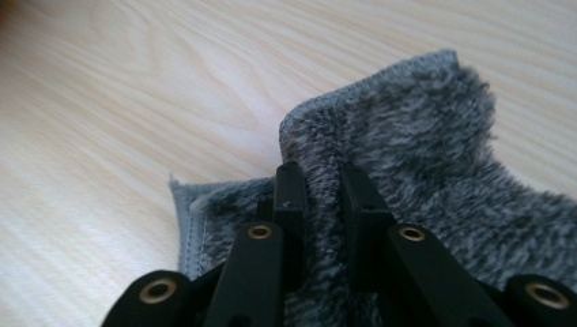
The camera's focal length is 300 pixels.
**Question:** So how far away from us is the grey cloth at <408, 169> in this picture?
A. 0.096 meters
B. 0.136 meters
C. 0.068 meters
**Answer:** A

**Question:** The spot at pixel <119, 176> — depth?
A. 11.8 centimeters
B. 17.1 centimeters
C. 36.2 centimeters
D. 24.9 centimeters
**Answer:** A

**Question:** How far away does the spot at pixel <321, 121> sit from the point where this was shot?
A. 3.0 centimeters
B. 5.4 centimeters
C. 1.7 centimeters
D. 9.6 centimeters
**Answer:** D

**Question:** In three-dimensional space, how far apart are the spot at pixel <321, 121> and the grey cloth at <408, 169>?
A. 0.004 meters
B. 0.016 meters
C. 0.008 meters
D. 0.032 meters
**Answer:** D

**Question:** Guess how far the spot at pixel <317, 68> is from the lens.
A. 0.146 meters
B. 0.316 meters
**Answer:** A

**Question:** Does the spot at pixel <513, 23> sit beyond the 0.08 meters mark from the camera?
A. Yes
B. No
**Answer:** A

